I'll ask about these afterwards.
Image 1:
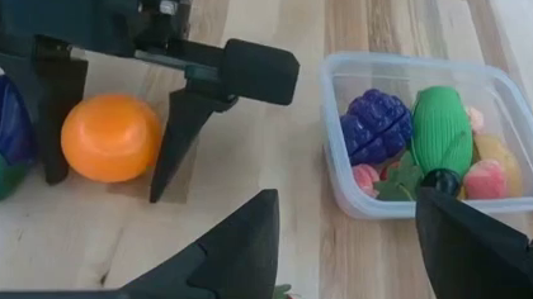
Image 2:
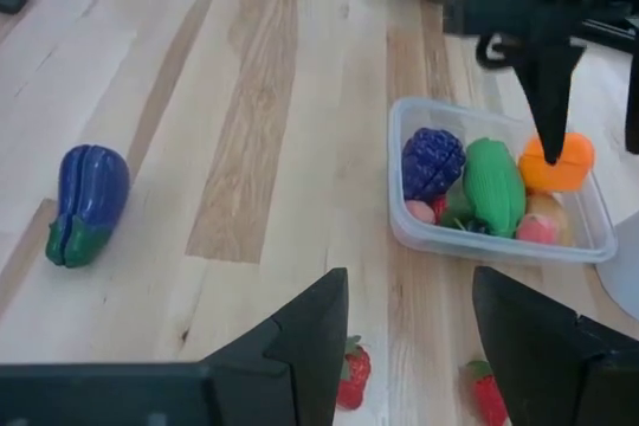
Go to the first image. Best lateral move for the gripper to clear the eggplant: right.
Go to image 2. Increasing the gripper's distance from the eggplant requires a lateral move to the right.
